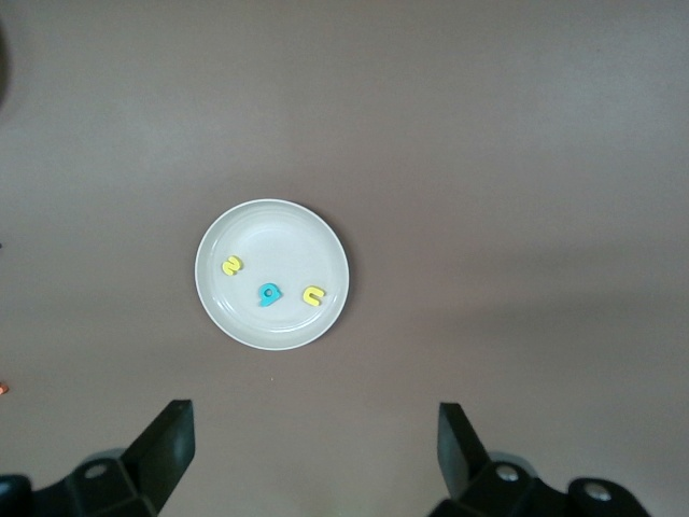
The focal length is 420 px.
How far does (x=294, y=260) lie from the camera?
1.778 ft

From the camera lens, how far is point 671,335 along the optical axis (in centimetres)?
54.1

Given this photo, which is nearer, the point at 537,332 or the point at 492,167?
the point at 492,167

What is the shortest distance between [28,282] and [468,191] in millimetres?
606

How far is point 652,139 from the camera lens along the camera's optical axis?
49.6 cm

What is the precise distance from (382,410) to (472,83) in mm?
443

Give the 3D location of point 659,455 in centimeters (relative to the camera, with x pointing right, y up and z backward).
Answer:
(43.3, -27.0, -57.3)

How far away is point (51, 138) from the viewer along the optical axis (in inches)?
20.84

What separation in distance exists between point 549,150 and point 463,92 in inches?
5.00

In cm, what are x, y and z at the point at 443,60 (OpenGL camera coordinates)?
(11.3, 23.6, -49.0)

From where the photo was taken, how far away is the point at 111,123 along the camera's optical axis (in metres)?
0.522

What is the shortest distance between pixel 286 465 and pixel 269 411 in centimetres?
9.0

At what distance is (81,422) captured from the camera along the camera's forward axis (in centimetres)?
61.0

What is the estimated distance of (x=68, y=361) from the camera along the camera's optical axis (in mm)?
591

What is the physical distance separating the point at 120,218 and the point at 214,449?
1.170ft

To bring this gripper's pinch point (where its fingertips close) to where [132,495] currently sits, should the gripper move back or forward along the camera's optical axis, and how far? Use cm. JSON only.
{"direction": "back", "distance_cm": 6.6}

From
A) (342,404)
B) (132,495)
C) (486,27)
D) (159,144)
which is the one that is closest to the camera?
(132,495)

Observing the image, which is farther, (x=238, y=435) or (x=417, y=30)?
(x=238, y=435)

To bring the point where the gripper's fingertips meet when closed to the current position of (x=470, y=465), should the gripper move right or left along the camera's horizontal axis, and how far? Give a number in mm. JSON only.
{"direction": "right", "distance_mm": 45}

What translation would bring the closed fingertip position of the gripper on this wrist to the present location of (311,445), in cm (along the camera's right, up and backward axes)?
(-4.1, -20.8, -43.6)

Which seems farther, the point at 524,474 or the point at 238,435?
the point at 238,435

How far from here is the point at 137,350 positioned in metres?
0.584

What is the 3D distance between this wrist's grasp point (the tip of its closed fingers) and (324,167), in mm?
398

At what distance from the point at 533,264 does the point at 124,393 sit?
59.6 centimetres

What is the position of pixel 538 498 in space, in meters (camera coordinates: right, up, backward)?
(0.046, -0.057, -0.099)

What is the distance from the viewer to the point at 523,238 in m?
0.527

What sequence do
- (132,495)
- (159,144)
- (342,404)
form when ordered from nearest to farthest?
(132,495) < (159,144) < (342,404)
